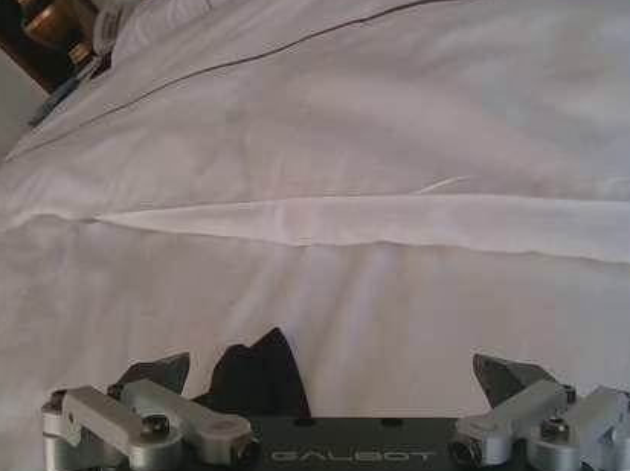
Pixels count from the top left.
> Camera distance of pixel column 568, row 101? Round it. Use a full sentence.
Along the camera's viewing axis, pixel column 568, row 101 is 29 centimetres out.
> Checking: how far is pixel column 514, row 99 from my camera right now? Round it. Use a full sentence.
Pixel column 514, row 99 appears at a camera distance of 32 centimetres.
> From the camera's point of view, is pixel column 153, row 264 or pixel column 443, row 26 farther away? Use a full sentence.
As for pixel column 443, row 26 and pixel column 153, row 264, the farther away is pixel column 153, row 264.
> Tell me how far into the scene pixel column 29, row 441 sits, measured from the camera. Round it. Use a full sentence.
The camera is separated from pixel column 29, row 441 by 49 centimetres.
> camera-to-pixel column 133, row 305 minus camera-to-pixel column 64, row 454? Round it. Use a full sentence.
Along the optical axis, pixel column 133, row 305 is offset behind pixel column 64, row 454 by 36 centimetres.
